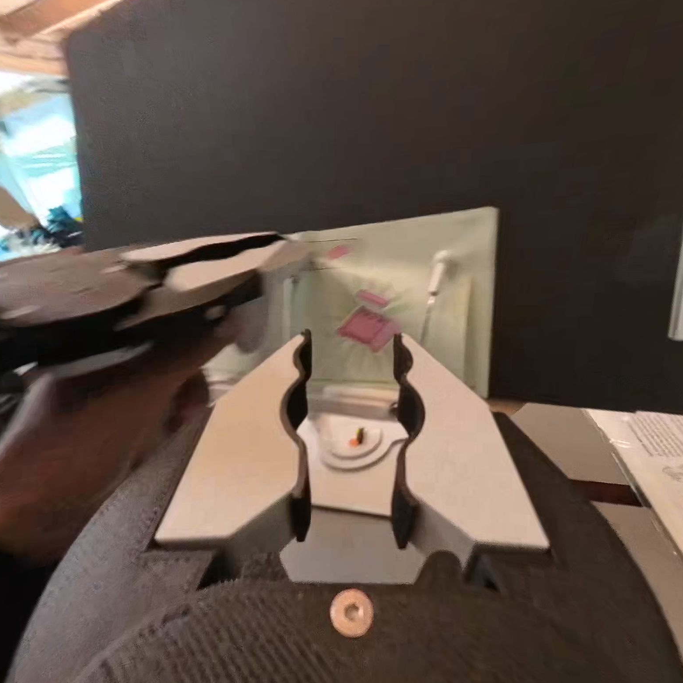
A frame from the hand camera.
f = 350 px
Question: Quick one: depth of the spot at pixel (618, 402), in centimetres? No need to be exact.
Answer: 17 cm

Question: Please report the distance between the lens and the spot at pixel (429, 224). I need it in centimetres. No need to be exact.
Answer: 21 cm

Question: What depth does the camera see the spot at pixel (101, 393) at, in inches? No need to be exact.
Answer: 6 in

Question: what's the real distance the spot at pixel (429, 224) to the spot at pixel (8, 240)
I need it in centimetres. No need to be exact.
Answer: 521 cm

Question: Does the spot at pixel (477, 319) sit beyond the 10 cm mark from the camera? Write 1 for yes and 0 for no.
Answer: 1

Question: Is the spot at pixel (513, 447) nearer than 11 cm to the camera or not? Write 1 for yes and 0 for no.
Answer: 1

